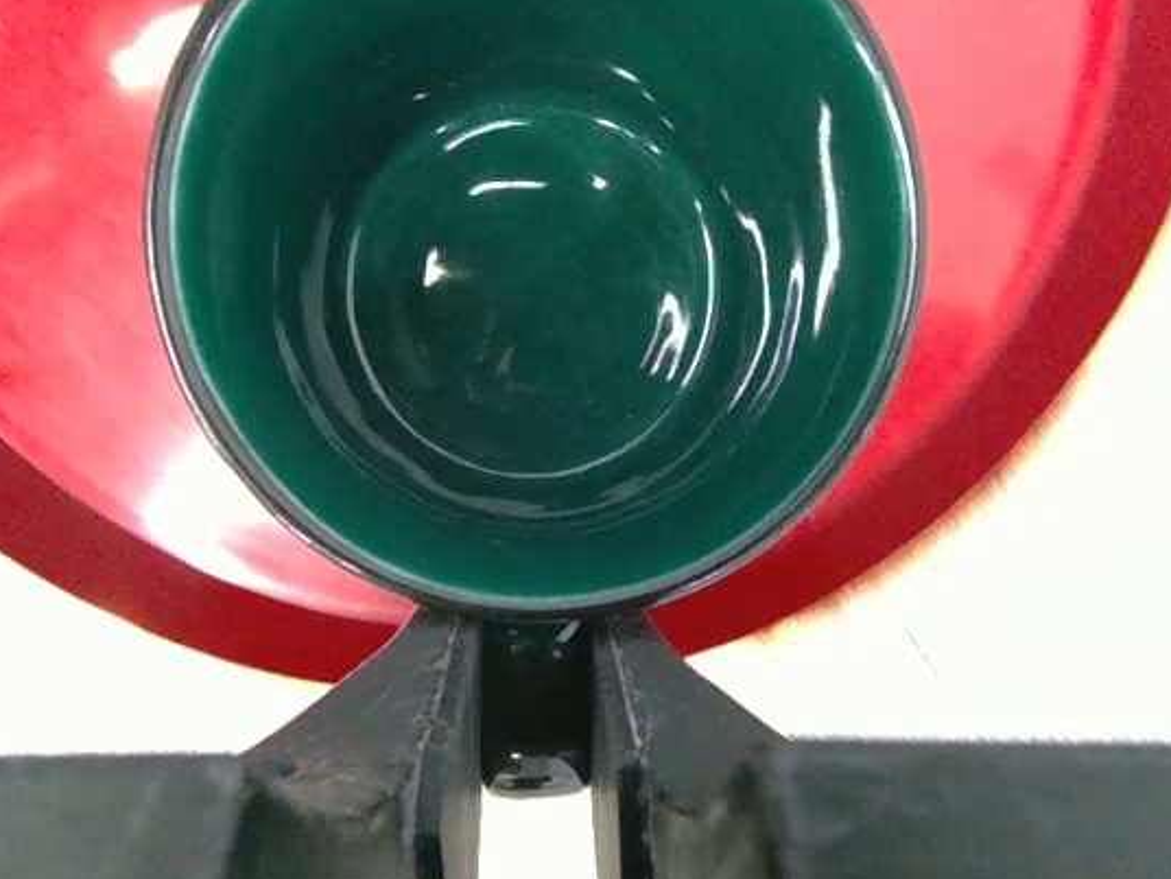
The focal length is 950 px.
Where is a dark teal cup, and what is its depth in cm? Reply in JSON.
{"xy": [534, 213], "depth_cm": 14.3}
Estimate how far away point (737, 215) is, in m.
0.135
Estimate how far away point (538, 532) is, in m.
0.131
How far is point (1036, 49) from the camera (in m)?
0.208
